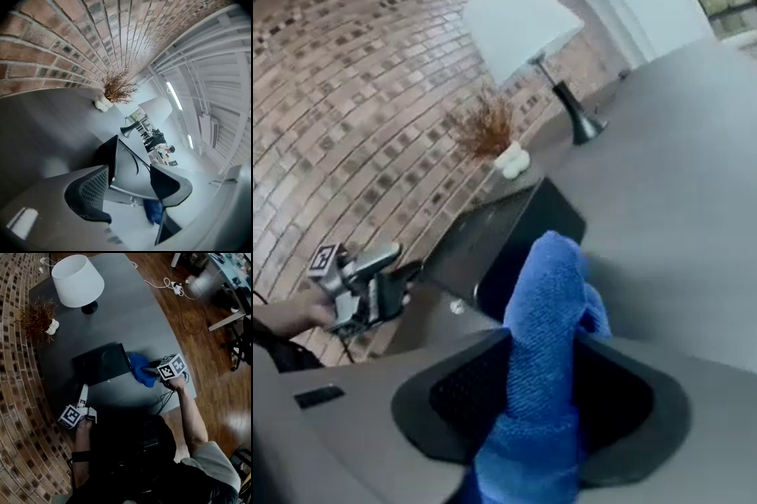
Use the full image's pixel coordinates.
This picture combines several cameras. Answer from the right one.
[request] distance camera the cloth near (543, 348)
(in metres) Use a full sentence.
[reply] Relative to the camera, the cloth near (543, 348) sits at a depth of 0.097 metres.
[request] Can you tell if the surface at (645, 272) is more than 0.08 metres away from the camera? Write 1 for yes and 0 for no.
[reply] 1
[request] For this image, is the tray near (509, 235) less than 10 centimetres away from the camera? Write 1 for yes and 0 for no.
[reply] 0
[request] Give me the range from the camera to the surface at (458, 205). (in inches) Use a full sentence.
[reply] In this image, the depth of the surface at (458, 205) is roughly 31.0 inches.
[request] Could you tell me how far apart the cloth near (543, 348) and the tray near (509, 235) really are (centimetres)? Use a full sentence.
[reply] The segment joining the cloth near (543, 348) and the tray near (509, 235) has a length of 11.7 centimetres.
